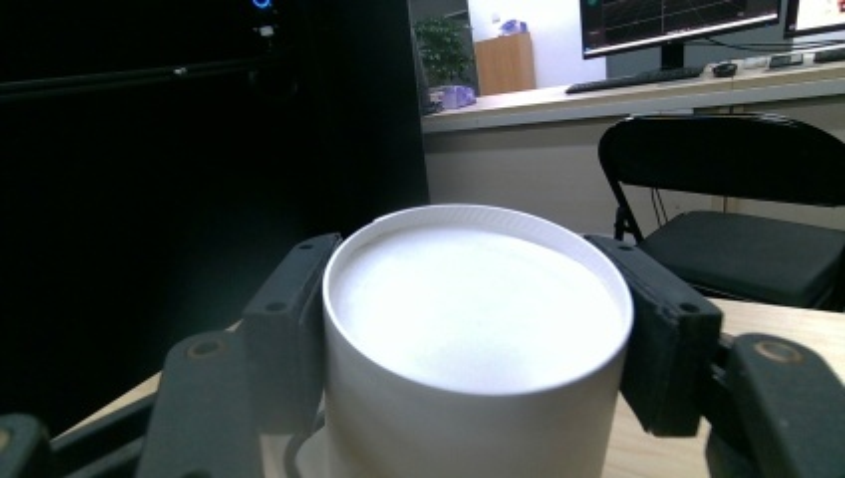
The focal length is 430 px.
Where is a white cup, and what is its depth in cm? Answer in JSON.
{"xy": [479, 309], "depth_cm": 8.2}
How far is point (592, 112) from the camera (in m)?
1.420
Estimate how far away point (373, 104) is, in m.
1.457
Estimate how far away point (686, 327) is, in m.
0.069
